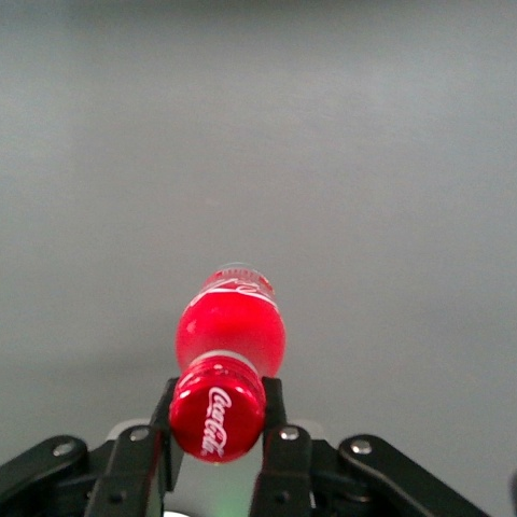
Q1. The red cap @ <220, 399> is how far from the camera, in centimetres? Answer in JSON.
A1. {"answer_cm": 11.6}

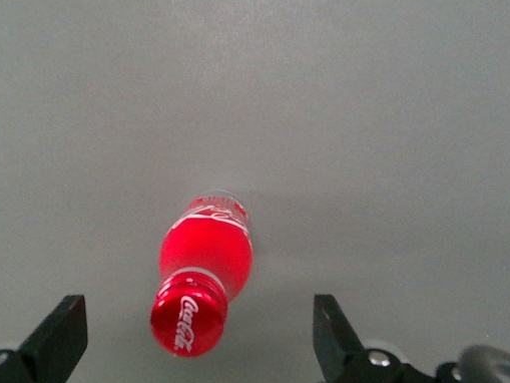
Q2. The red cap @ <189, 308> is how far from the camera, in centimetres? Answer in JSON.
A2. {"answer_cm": 13.0}

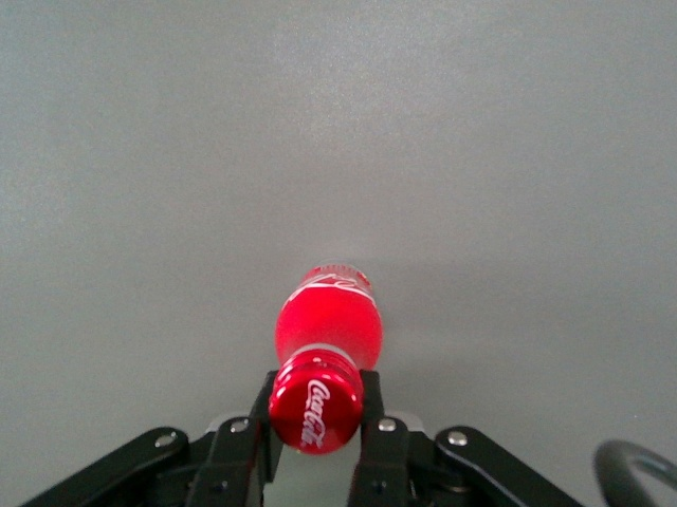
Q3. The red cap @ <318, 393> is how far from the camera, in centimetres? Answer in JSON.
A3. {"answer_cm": 11.8}

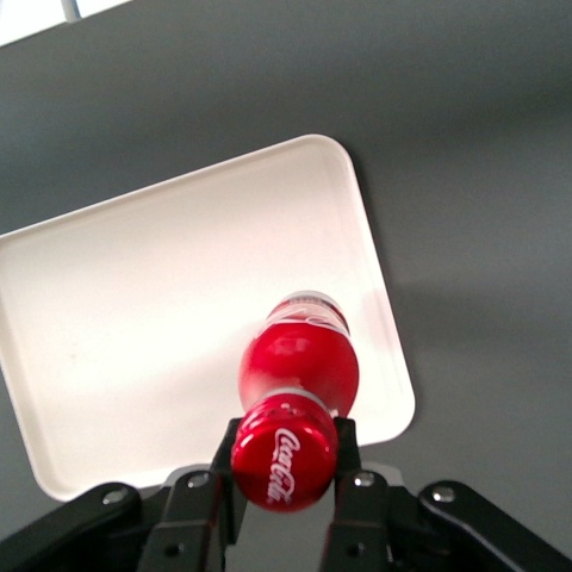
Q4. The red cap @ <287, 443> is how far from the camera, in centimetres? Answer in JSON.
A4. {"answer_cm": 11.6}

